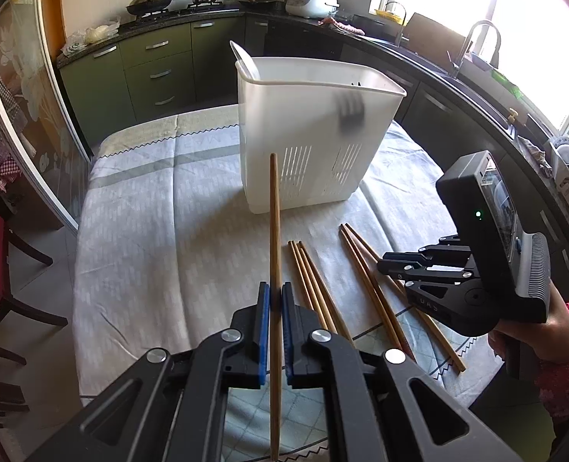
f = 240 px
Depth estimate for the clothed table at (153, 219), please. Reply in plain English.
From where the picture was taken, the clothed table at (153, 219) is about 24.5 centimeters away.
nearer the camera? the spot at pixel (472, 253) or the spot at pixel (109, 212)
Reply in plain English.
Comparing how far the spot at pixel (472, 253) and the spot at pixel (109, 212) are from the camera, the nearer is the spot at pixel (472, 253).
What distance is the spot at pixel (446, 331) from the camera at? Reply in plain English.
The camera sees the spot at pixel (446, 331) at a depth of 21.4 centimeters.
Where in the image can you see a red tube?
I can't spot any red tube.
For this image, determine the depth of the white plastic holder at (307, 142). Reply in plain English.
In this image, the depth of the white plastic holder at (307, 142) is roughly 18.9 centimeters.
